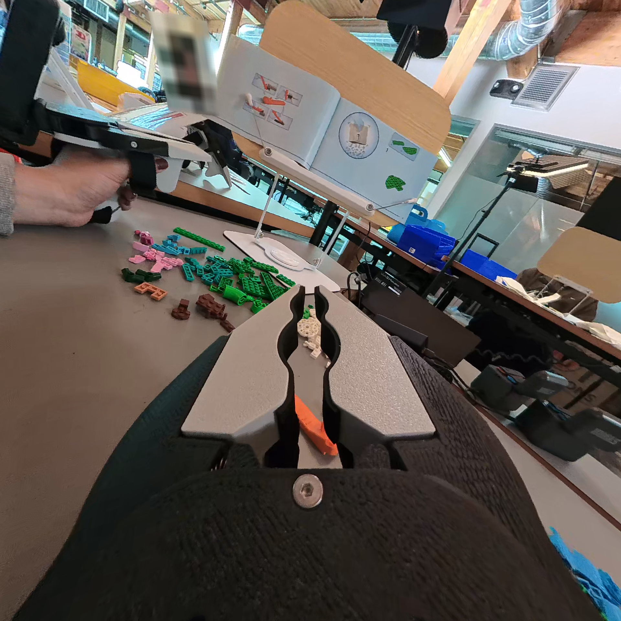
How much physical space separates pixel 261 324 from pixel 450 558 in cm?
8.1

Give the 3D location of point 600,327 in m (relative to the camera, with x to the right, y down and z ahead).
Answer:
(1.415, 0.081, 1.272)

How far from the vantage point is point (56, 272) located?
226 mm

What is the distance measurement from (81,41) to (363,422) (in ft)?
6.324

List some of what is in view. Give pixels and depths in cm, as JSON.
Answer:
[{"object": "wooden stand", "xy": [289, 255], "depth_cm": 54.6}]

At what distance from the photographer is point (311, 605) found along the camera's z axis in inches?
1.48

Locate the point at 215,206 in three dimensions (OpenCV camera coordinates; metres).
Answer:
(-0.207, -0.228, 0.569)

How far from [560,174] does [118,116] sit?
1.736 meters

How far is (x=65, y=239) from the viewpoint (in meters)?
0.270

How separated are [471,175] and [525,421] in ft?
13.489

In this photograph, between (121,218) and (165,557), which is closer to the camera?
(165,557)

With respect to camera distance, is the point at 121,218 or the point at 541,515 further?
the point at 121,218

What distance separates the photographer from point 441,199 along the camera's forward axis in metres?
3.610

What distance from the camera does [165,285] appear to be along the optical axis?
0.923ft

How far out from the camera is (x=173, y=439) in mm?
63

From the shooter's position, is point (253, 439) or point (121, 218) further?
point (121, 218)

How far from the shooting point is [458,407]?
0.070m

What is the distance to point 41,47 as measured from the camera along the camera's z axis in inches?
8.47
